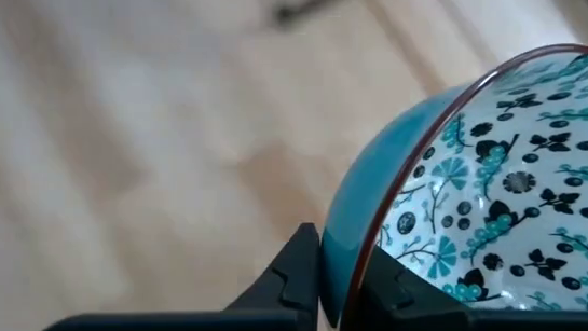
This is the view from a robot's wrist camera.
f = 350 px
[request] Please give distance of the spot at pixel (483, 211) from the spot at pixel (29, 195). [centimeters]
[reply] 23.8 cm
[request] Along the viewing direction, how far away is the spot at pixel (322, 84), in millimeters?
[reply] 228 mm
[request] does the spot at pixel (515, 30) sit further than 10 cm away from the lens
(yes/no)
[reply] yes
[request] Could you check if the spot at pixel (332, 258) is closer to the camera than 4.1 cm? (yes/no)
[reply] no
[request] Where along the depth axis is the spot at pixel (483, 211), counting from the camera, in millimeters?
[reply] 144 mm
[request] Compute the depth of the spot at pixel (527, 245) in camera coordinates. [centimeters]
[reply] 14.0 cm
